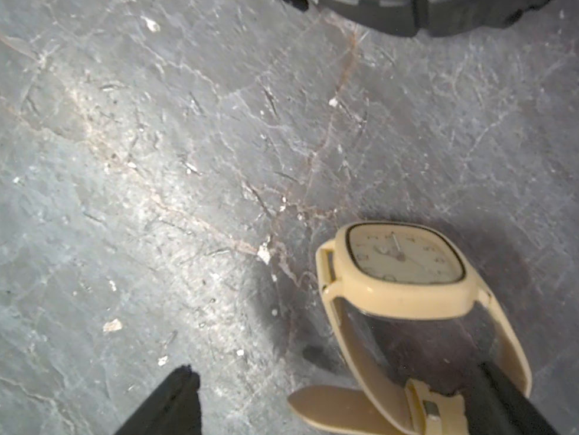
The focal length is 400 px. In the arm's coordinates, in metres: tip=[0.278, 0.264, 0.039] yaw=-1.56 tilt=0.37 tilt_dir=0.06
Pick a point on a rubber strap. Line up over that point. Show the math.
Rubber strap: pixel (366, 364)
Going straight down, the gripper lands at: (334, 335)
Error right in the picture ≈ 0.008 m
Error up in the picture ≈ 0.001 m
Picture right, in the arm's axes = (cos(yaw), sin(yaw)) = (cos(-1.56), sin(-1.56)) = (0.011, -1.000)
Picture up, in the arm's axes = (-sin(yaw), cos(yaw)) = (1.000, 0.011)
Move = error right · picture right + error up · picture up = 0.008 · (0.011, -1.000) + 0.001 · (1.000, 0.011) = (0.001, -0.008) m
New position = tip + move = (0.278, 0.264) + (0.001, -0.008) = (0.279, 0.256) m
Distance to move = √(0.001² + (-0.008)²) = 0.008 m
Lined up already (within 0.02 m)? 0.008 < 0.02, so yes
